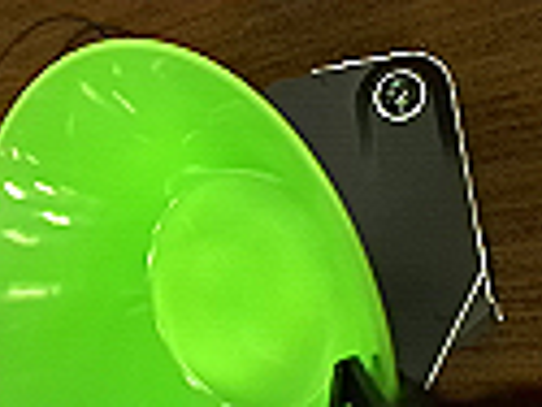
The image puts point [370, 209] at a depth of 43.2 cm.
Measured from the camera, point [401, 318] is 39.6 cm away.
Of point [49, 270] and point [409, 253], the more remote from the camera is point [409, 253].
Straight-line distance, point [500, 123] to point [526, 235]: 19.3 cm.
